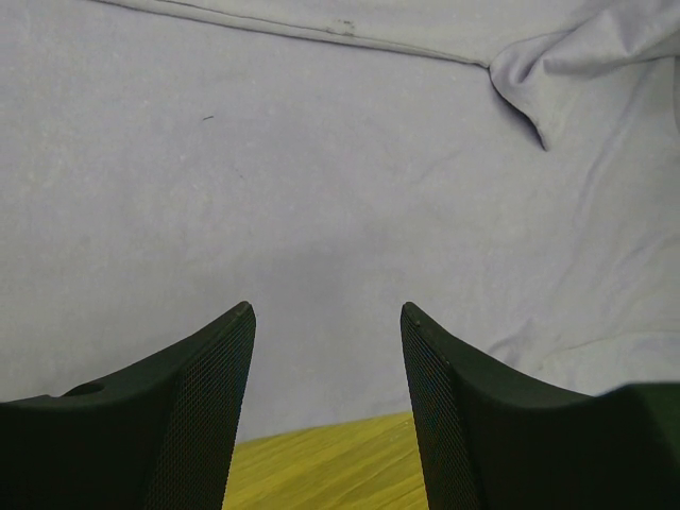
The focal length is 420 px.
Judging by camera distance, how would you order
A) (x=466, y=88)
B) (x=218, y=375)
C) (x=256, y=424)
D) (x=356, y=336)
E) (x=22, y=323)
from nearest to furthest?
(x=218, y=375), (x=22, y=323), (x=256, y=424), (x=356, y=336), (x=466, y=88)

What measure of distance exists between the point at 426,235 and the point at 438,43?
13.6 centimetres

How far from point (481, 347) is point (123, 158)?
26.1 centimetres

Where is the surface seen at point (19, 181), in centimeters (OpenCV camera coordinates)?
(-16.7, -4.1, 21.3)

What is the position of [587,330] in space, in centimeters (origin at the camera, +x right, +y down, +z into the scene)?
(19.5, 5.7, 32.9)

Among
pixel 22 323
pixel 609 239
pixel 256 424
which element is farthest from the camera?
pixel 609 239

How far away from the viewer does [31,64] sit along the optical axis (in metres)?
0.215

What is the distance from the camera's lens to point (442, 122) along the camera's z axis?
293 mm

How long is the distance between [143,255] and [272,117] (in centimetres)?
11.2

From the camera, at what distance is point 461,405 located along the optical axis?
0.238ft

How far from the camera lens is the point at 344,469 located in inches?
10.44

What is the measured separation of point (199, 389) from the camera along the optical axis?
0.093 metres

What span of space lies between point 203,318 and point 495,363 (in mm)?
189

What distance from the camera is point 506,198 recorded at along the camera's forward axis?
1.015ft

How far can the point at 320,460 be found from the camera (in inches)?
10.25

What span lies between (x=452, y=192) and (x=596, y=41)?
7.33 inches

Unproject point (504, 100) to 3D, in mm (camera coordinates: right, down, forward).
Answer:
(121, -120, 311)

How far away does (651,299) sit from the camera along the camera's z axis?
35.2 cm

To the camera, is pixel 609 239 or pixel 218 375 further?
pixel 609 239

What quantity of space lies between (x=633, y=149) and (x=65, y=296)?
0.427 m

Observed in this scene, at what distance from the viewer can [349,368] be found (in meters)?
0.268

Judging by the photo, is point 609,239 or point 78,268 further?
point 609,239

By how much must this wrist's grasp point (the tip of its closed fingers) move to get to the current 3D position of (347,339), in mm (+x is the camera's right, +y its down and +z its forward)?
(10, 32, 119)

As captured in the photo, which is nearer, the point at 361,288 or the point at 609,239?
the point at 361,288

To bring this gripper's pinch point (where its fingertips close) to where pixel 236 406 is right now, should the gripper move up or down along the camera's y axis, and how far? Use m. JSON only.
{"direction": "down", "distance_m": 0.025}

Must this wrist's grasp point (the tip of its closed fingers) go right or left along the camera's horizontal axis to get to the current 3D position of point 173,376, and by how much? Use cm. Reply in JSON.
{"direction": "left", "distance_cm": 2.8}

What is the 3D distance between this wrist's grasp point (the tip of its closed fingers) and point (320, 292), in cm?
11.4
